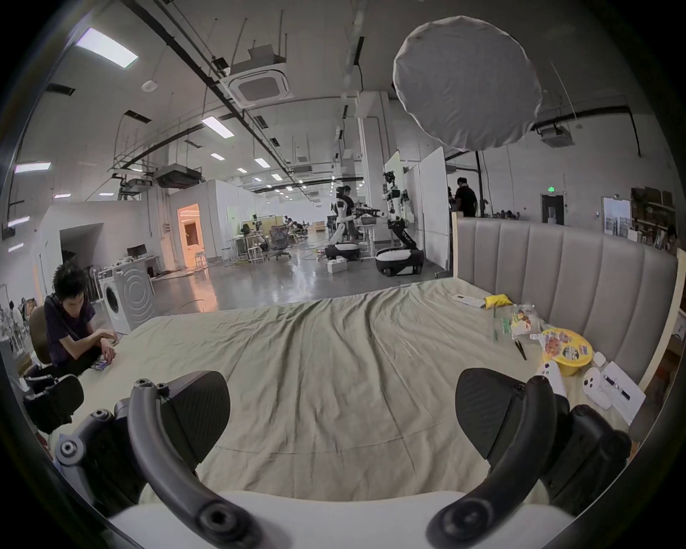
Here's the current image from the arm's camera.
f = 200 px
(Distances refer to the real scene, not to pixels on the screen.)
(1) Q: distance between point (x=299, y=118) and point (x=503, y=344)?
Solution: around 7.5 m
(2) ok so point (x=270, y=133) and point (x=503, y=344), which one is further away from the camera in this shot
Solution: point (x=270, y=133)
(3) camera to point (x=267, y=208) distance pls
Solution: around 6.8 m
